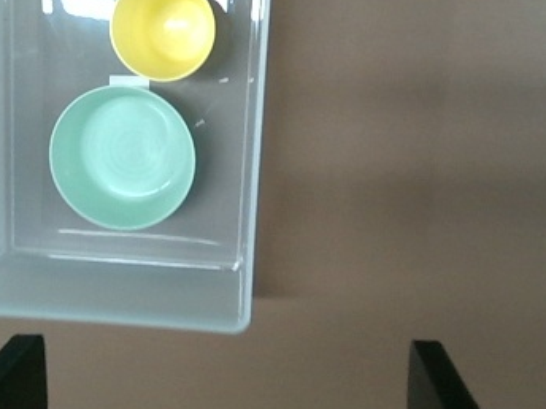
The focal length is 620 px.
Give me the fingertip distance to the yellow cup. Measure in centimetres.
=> about 40.2 cm
